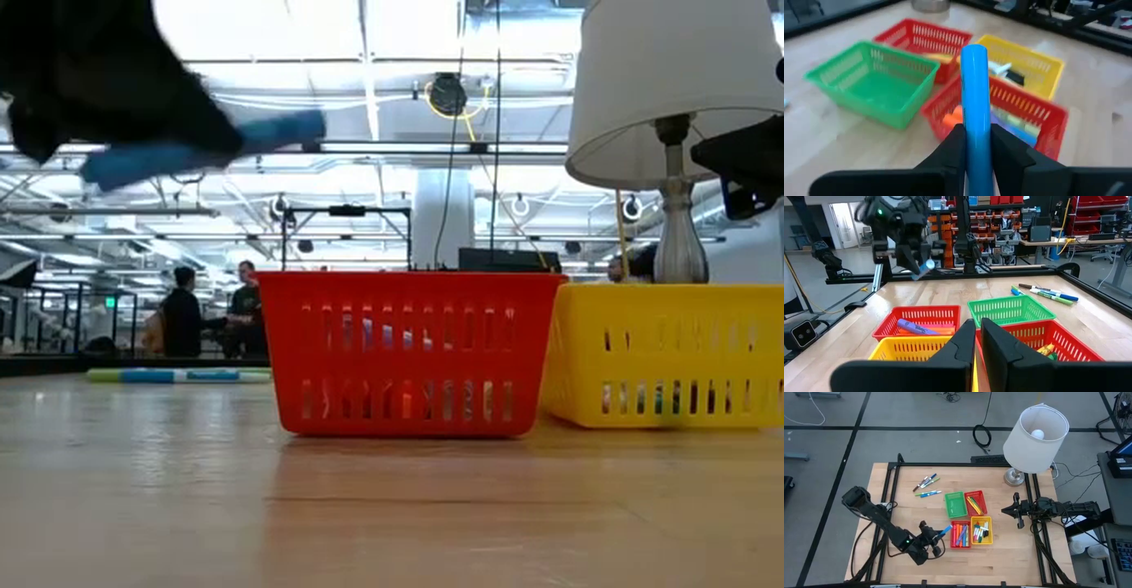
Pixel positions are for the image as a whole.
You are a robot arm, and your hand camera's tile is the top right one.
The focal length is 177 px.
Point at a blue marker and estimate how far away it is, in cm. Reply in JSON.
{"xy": [976, 103], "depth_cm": 8.9}
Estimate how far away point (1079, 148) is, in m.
0.24
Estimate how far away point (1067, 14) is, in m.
0.53
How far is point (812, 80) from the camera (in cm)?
22.0
